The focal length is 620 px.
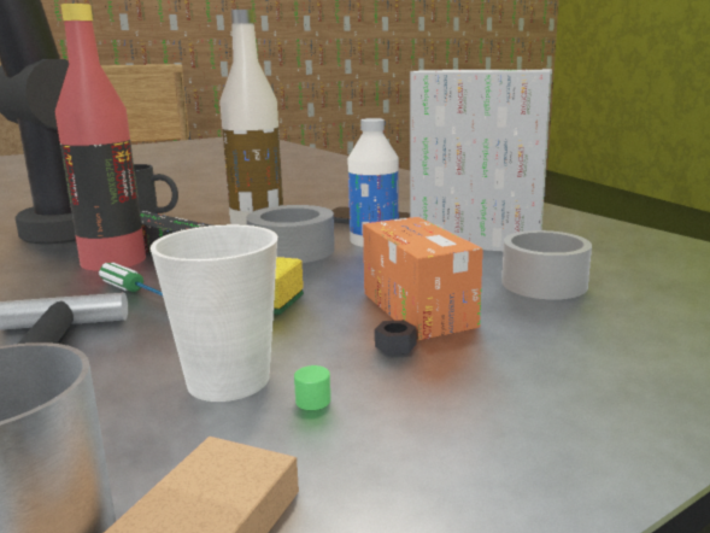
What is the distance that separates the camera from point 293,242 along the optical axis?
752 mm

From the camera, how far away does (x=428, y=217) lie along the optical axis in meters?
0.802

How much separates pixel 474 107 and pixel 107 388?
19.90 inches

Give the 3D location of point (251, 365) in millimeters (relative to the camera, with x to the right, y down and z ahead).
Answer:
(-76, 73, 464)

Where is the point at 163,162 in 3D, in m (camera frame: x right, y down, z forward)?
(-0.464, -0.255, 1.517)

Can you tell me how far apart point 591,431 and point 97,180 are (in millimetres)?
589

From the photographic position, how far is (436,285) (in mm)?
539

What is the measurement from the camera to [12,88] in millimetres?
817

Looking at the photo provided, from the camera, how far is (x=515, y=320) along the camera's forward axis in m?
0.585

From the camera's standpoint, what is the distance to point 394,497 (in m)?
0.360

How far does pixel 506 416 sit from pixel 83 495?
0.268 metres

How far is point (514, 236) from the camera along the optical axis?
67.9 cm

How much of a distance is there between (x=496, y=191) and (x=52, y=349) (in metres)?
0.560

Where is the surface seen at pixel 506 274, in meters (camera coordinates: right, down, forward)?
(0.164, 0.008, 0.658)

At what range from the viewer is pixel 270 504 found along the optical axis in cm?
33.7

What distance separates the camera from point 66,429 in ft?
0.942
